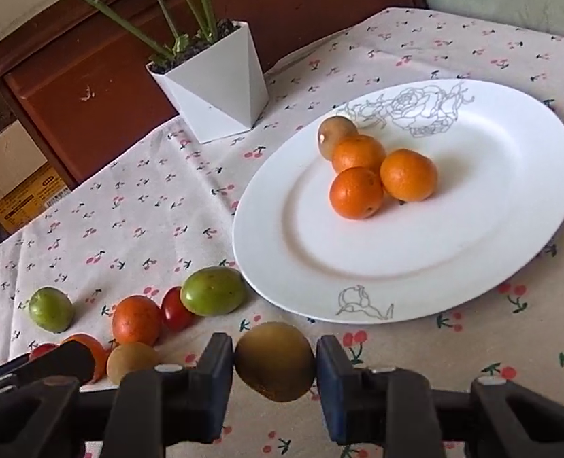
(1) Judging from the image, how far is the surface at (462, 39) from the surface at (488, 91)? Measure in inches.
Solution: ~5 inches
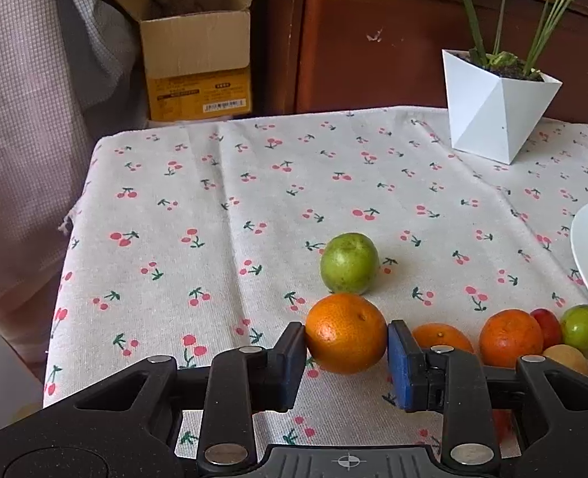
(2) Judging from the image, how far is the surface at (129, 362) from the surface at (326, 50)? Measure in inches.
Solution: ~12 inches
